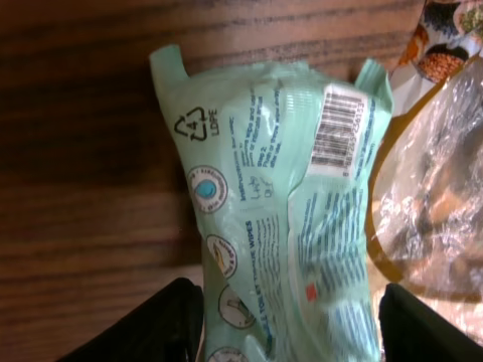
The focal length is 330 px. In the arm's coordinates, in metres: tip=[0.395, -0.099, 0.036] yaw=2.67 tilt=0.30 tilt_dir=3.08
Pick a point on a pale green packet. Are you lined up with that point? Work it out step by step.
Pale green packet: at (278, 129)
Where the gripper would land: (285, 297)
Gap right in the picture ≈ -0.001 m
Gap up in the picture ≈ 0.049 m
Picture right, in the arm's axes = (cos(yaw), sin(yaw)) = (cos(2.67), sin(2.67)) = (-0.891, 0.454)
Picture up, in the arm's axes = (-sin(yaw), cos(yaw)) = (-0.454, -0.891)
Move = gap right × picture right + gap up × picture up = -0.001 × (-0.891, 0.454) + 0.049 × (-0.454, -0.891) = (-0.021, -0.044) m
Target = tip + move = (0.395, -0.099) + (-0.021, -0.044) = (0.374, -0.143) m
Length of the move = √((-0.021)² + (-0.044)²) = 0.049 m
Lined up (within 0.02 m)? 0.049 ≥ 0.02, so no
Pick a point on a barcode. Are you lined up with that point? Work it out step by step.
Barcode: at (344, 101)
Where the gripper would land: (285, 297)
Gap right in the picture ≈ 0.018 m
Gap up in the picture ≈ 0.055 m
Picture right, in the arm's axes = (cos(yaw), sin(yaw)) = (cos(2.67), sin(2.67)) = (-0.891, 0.454)
Picture up, in the arm's axes = (-sin(yaw), cos(yaw)) = (-0.454, -0.891)
Move = gap right × picture right + gap up × picture up = 0.018 × (-0.891, 0.454) + 0.055 × (-0.454, -0.891) = (-0.041, -0.041) m
Target = tip + move = (0.395, -0.099) + (-0.041, -0.041) = (0.354, -0.140) m
Length of the move = √((-0.041)² + (-0.041)²) = 0.058 m
Lined up (within 0.02 m)? 0.058 ≥ 0.02, so no
